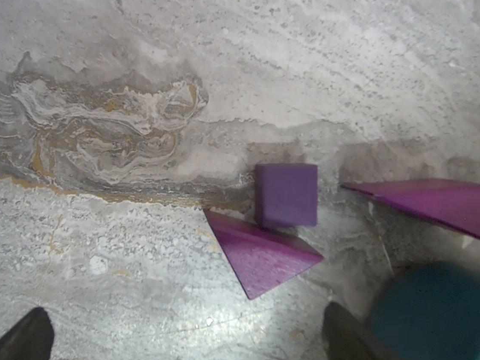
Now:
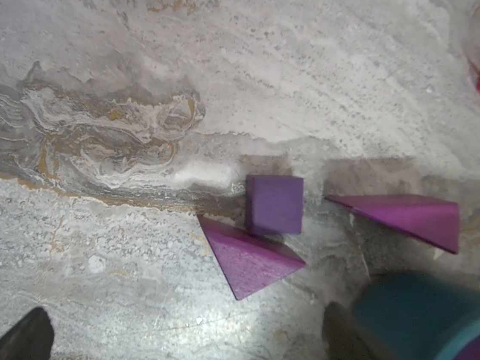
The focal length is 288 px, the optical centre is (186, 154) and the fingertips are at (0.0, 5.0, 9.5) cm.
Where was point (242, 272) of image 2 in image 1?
[254, 269]
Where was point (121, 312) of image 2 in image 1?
[126, 315]
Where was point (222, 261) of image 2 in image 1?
[232, 258]
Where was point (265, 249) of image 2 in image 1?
[278, 243]
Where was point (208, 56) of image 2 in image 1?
[209, 38]
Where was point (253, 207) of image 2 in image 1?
[263, 199]
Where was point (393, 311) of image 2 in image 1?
[422, 307]
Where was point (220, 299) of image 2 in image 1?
[231, 298]
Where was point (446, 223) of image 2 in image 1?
[478, 208]
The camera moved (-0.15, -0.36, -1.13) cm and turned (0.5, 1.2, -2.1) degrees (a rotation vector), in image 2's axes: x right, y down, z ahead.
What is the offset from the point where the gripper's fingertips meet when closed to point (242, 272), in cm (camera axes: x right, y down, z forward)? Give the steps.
In image 1: (254, 269)
Lens distortion: small
Corrected for the turn = (254, 269) rotated by (-0.5, -1.2, 2.1) degrees = (244, 274)
Parallax in x = 244 - 242 = 2 px, too small to triangulate
Depth ≈ 14.4 cm
Right of the camera ≈ 2.8 cm
Down from the camera ≈ 5.5 cm
Offset = (right, down, depth) - fingertips = (2.8, 5.5, 14.4) - (0.0, 5.0, 9.5) = (2.8, 0.5, 4.9) cm
Is that point where the fingertips would close? no
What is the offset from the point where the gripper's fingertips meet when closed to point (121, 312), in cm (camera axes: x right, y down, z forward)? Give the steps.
In image 1: (126, 315)
Lens distortion: small
Corrected for the turn = (126, 315) rotated by (-0.5, -1.2, 2.1) degrees = (113, 317)
Parallax in x = 113 - 121 = -8 px, too small to triangulate
Depth ≈ 17.1 cm
Right of the camera ≈ -3.9 cm
Down from the camera ≈ 8.8 cm
Offset = (right, down, depth) - fingertips = (-3.9, 8.8, 17.1) - (0.0, 5.0, 9.5) = (-3.9, 3.8, 7.6) cm
Is that point where the fingertips would close? no
